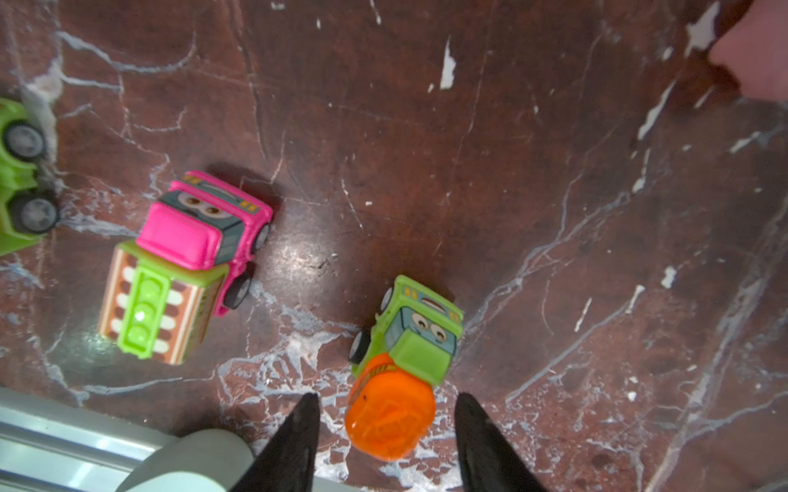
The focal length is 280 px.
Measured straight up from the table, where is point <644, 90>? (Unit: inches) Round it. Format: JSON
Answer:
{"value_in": 0}
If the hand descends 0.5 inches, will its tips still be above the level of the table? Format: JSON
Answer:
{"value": true}
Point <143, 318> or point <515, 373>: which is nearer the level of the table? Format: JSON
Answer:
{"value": "point <515, 373>"}
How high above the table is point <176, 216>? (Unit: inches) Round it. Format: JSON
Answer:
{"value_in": 1}
